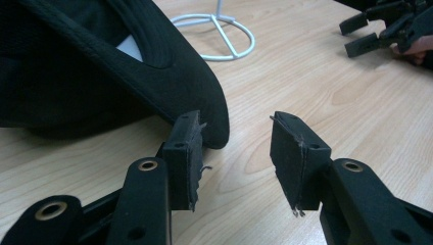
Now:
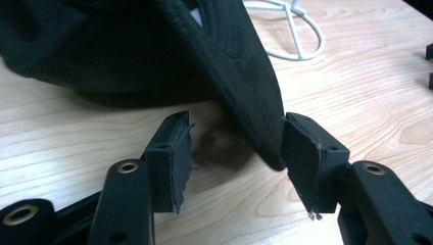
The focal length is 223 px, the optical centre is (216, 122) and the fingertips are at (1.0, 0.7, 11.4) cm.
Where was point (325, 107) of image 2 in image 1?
[264, 92]
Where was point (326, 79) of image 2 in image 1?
[261, 69]
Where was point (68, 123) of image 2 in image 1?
[29, 160]
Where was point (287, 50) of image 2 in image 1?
[223, 53]
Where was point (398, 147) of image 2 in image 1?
[331, 109]
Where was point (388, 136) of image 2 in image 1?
[322, 102]
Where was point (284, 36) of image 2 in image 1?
[218, 42]
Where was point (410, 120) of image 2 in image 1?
[337, 86]
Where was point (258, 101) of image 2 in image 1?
[198, 101]
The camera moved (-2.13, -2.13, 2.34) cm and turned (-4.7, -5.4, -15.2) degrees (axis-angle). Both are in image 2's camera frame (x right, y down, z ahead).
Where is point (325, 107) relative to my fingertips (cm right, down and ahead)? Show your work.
Same point in image 1: (264, 92)
Lens distortion: small
With the camera's turn undone = (264, 92) rotated by (4.7, 5.4, 15.2) degrees = (296, 89)
Shift in x = 296 - 325 = -29 px
Pixels from centre = 296 - 216 = 80 px
Depth = (focal length · move right - pixels from centre · move ahead) / shift = (223 · (-2.13) - 80 · 2.34) / (-29) = (-474.99 - 187.2) / (-29) = -662.19 / (-29) = 22.8 cm
Right of the camera = (x - centre x) · depth / focal length = (325 - 216) · 22.8 / 223 = 11.1 cm
Down from the camera = (y - centre y) · depth / focal length = (107 - 122) · 22.8 / 223 = -1.5 cm
Offset = (right, down, depth) - fingertips = (11.1, -1.5, 22.8) - (1.0, 0.7, 11.4) = (10.1, -2.2, 11.4) cm
Is that point where the fingertips would close? no
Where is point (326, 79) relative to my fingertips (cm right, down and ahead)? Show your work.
Same point in image 1: (261, 69)
Lens distortion: small
With the camera's turn undone = (261, 69) rotated by (4.7, 5.4, 15.2) degrees = (300, 65)
Shift in x = 300 - 326 = -26 px
Pixels from centre = 300 - 216 = 84 px
Depth = (focal length · move right - pixels from centre · move ahead) / shift = (223 · (-2.13) - 84 · 2.34) / (-26) = (-474.99 - 196.56) / (-26) = -671.55 / (-26) = 25.8 cm
Right of the camera = (x - centre x) · depth / focal length = (326 - 216) · 25.8 / 223 = 12.7 cm
Down from the camera = (y - centre y) · depth / focal length = (79 - 122) · 25.8 / 223 = -5.0 cm
Offset = (right, down, depth) - fingertips = (12.7, -5.0, 25.8) - (1.0, 0.7, 11.4) = (11.7, -5.7, 14.4) cm
Is that point where the fingertips would close? no
